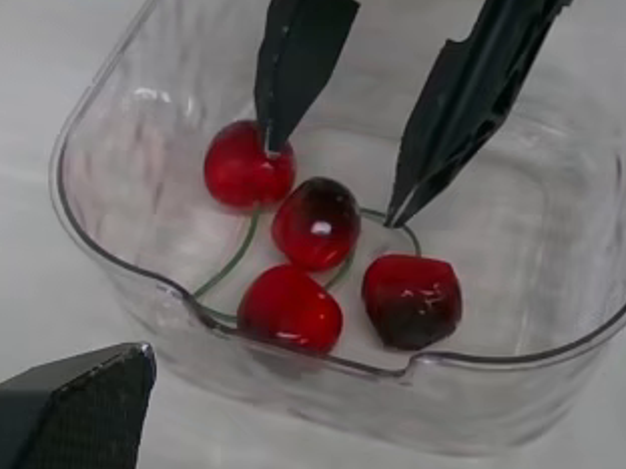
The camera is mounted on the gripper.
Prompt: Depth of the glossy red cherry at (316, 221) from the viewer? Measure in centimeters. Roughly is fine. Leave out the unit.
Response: 25

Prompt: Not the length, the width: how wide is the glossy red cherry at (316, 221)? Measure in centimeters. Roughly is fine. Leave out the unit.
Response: 3

